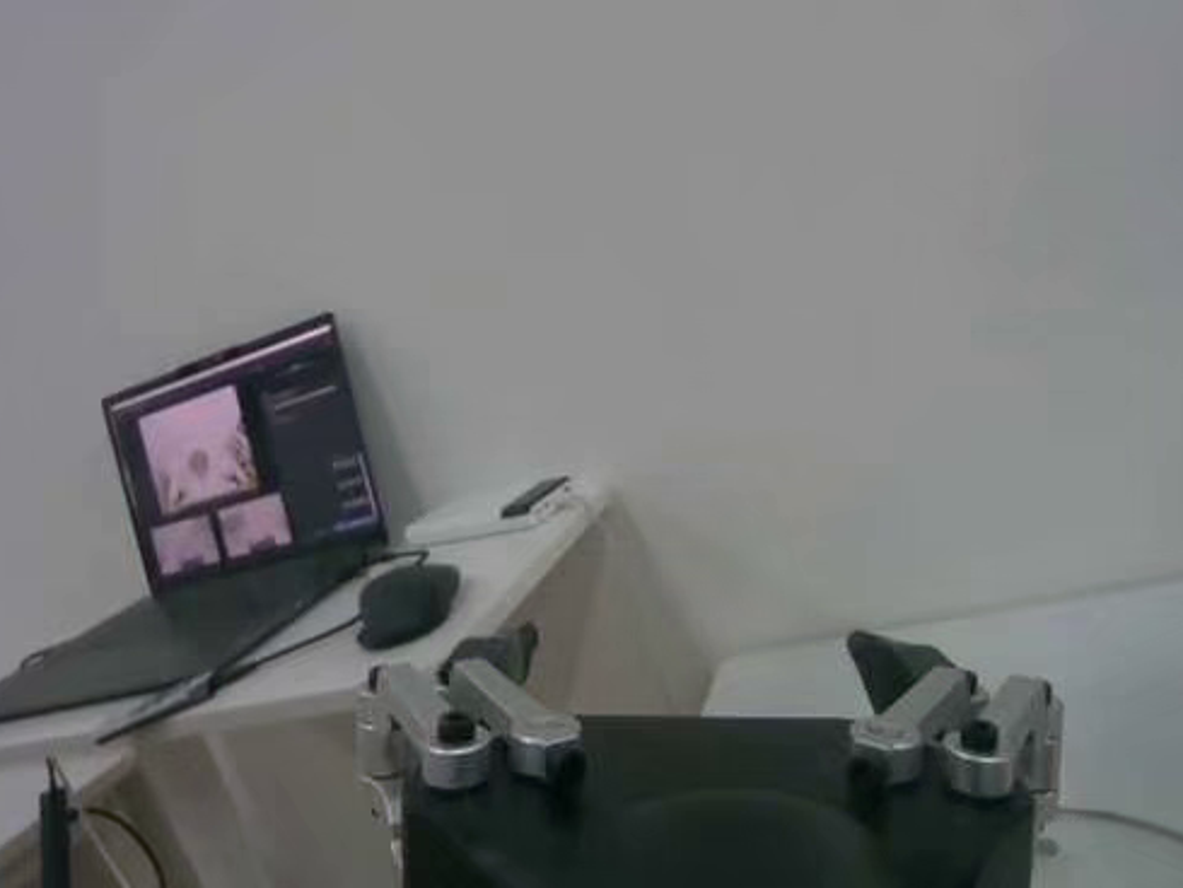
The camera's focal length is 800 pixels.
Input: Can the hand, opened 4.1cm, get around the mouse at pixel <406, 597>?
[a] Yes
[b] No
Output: [b] No
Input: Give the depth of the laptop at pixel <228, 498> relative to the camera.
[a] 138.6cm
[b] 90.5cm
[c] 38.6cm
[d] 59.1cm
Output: [b] 90.5cm
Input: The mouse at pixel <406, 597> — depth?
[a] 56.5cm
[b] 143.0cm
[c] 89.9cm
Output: [a] 56.5cm
